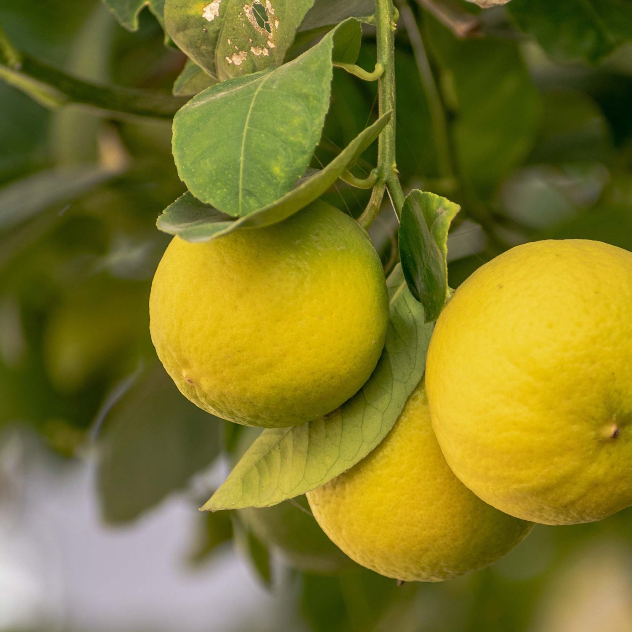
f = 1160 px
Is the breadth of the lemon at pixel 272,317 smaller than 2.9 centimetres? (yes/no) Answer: no
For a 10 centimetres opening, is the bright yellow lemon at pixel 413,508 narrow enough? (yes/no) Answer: yes
